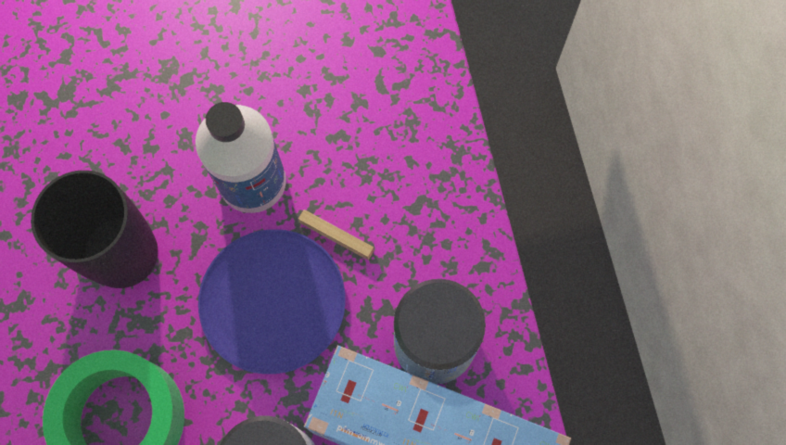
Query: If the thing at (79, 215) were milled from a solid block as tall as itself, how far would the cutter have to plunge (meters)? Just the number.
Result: 0.12
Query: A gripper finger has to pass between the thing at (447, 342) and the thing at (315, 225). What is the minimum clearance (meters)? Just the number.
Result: 0.06
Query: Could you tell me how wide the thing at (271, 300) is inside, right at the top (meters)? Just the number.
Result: 0.13
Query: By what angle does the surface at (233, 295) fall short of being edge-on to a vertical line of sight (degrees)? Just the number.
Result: 90
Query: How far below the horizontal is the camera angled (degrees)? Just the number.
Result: 74
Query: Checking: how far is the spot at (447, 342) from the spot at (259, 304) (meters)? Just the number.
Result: 0.21
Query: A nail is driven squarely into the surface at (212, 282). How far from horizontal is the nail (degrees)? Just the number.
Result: 64
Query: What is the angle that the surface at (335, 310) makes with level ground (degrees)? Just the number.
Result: 25
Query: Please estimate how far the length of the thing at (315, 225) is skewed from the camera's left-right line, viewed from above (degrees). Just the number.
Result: 29
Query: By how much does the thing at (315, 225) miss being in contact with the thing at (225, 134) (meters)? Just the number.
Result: 0.03
